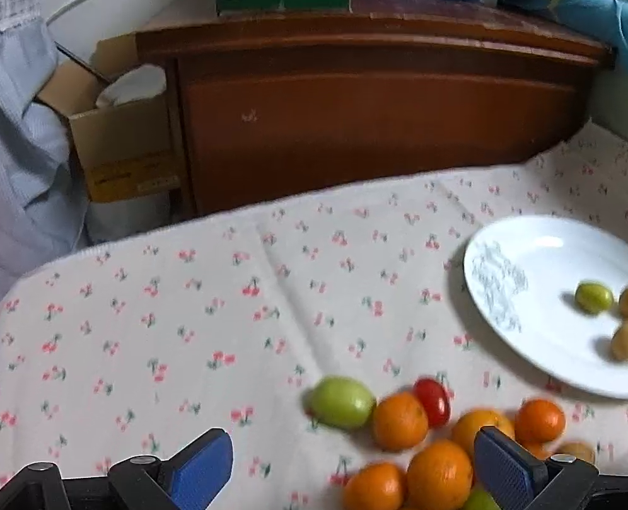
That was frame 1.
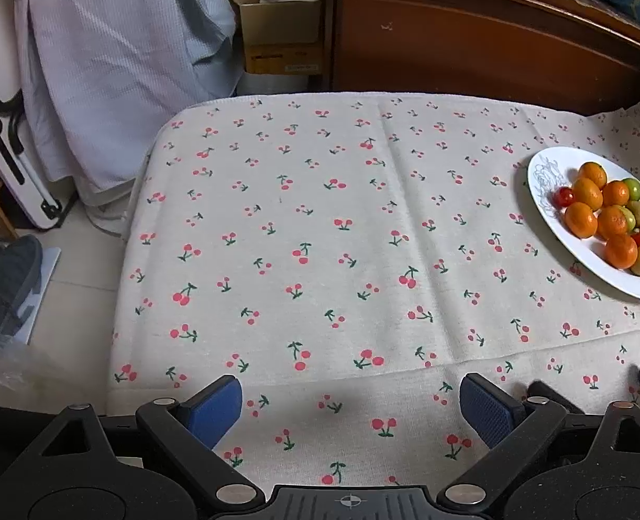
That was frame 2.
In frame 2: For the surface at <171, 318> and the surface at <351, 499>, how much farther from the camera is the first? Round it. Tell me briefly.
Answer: Close to 0.19 m.
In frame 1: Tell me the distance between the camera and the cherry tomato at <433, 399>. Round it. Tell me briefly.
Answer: Close to 0.25 m.
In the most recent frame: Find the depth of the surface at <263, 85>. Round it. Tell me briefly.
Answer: The depth is 0.62 m.
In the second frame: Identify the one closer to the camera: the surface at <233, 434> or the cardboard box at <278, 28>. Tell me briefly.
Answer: The surface at <233, 434> is the nearer one.
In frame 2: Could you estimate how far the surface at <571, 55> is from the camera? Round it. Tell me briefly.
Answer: Around 0.38 m.
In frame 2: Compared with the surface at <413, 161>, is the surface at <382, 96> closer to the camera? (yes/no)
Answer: No.
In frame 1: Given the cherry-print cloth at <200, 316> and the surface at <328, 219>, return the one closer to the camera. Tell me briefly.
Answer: the cherry-print cloth at <200, 316>
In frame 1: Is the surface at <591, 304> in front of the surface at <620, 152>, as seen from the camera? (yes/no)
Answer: Yes.
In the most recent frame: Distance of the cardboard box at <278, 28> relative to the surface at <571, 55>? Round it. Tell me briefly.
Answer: My estimate is 0.43 m.
